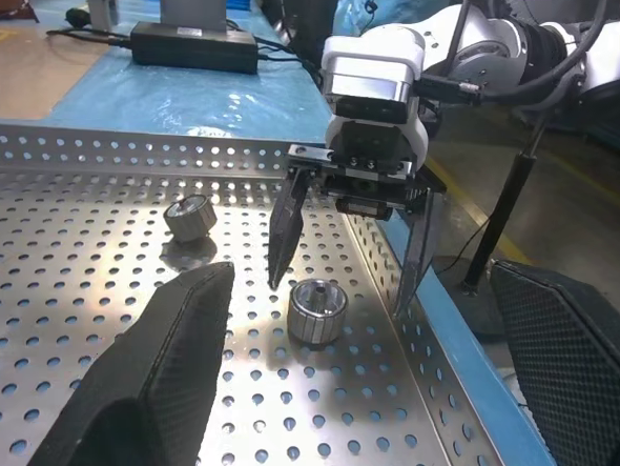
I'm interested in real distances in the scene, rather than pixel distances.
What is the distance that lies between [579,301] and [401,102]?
14.8 centimetres

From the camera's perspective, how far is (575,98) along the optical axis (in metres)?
0.322

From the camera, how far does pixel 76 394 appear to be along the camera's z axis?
60mm

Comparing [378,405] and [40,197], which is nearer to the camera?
[378,405]

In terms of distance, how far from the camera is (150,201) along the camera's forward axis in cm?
34.8

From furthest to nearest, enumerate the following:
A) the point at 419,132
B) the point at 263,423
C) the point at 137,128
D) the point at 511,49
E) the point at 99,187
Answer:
the point at 137,128, the point at 99,187, the point at 511,49, the point at 419,132, the point at 263,423

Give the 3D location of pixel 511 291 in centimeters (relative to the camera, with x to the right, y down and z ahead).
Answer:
(4.6, 1.3, 9.2)

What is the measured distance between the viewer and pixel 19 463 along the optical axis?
17.1 centimetres

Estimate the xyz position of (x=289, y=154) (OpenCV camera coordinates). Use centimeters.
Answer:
(-1.3, -4.8, 25.3)

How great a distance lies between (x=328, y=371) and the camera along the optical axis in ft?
0.734

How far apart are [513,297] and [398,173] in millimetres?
157

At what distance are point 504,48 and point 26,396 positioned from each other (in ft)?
1.168

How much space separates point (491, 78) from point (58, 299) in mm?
324

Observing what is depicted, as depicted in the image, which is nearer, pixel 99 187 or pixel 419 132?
pixel 419 132

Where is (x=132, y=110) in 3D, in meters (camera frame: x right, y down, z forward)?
(-0.219, -0.150, 0.512)

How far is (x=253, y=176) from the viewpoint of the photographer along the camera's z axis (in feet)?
1.302

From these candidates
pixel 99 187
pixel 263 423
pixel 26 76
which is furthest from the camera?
pixel 26 76

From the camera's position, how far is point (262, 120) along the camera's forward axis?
0.530 meters

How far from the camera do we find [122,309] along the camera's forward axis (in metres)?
0.246

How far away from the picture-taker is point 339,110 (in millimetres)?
223

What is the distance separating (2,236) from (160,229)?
4.14 inches

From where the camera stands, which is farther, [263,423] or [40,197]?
[40,197]
